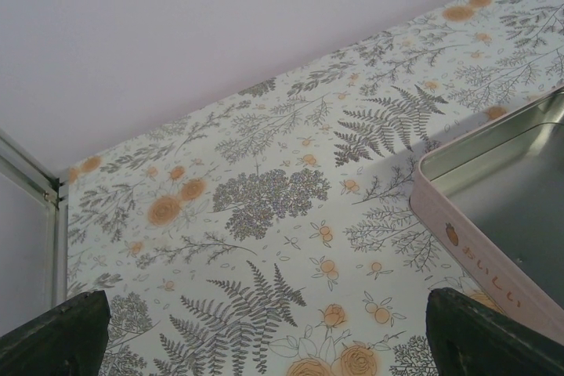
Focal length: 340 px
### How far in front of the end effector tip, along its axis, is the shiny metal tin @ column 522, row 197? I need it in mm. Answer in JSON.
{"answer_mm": 207}

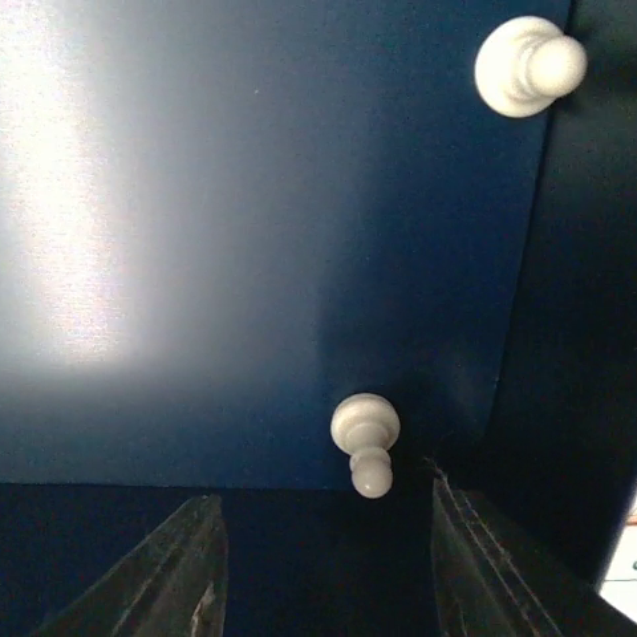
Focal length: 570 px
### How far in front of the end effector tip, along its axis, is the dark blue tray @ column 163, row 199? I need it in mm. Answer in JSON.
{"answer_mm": 38}

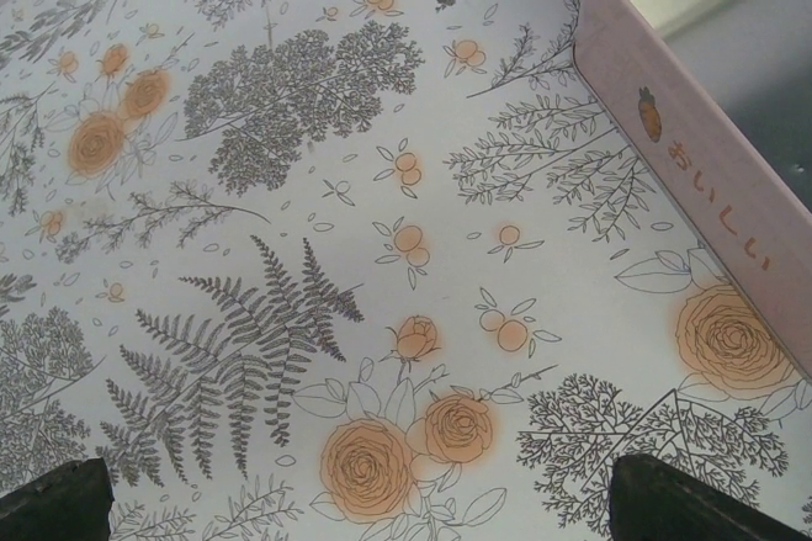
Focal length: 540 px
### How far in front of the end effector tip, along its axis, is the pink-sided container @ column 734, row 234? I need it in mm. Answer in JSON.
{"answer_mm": 98}

